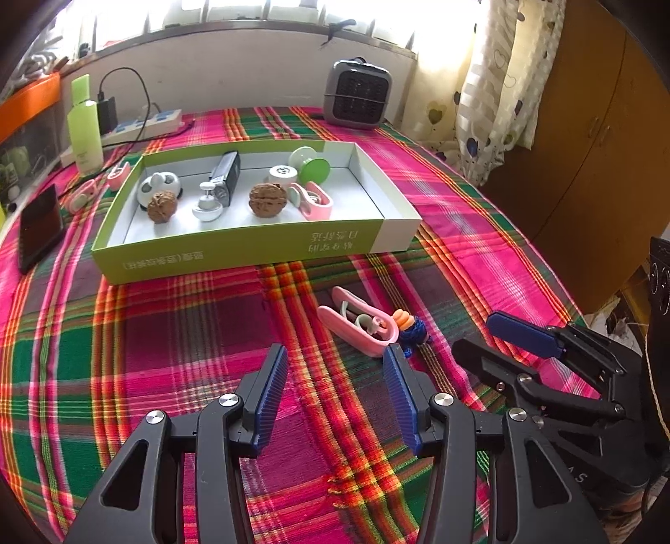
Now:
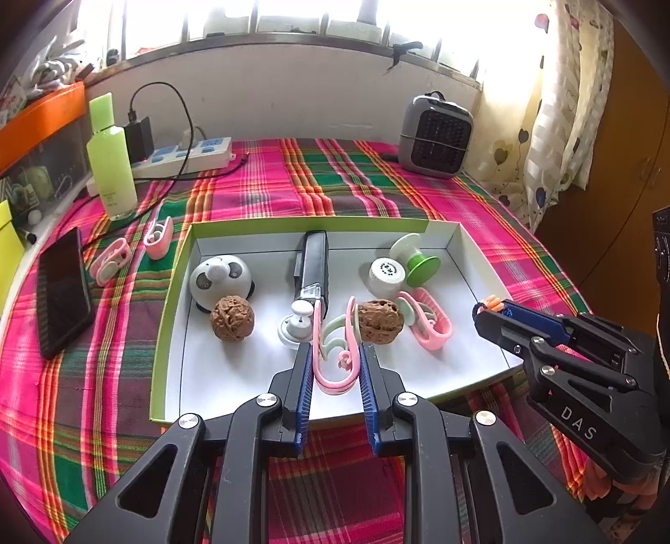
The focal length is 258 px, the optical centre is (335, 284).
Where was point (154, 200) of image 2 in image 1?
[117, 158]
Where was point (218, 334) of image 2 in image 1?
[152, 217]
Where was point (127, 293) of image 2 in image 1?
[92, 213]
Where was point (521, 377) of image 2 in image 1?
[418, 253]
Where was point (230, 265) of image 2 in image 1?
[166, 176]
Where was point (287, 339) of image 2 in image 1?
[197, 211]
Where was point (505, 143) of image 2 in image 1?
[438, 103]
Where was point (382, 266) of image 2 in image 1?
[278, 169]
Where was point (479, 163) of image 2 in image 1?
[414, 125]
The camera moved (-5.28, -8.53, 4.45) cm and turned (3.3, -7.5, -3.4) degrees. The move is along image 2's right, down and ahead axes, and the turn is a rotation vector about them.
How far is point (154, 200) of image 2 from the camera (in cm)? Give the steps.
Match in image 1: (117, 158)
Lens distortion: too large to triangulate
Depth ≈ 25.4 cm
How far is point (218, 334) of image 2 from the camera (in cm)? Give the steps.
Match in image 1: (152, 217)
Lens distortion: too large to triangulate
Depth ≈ 14.3 cm
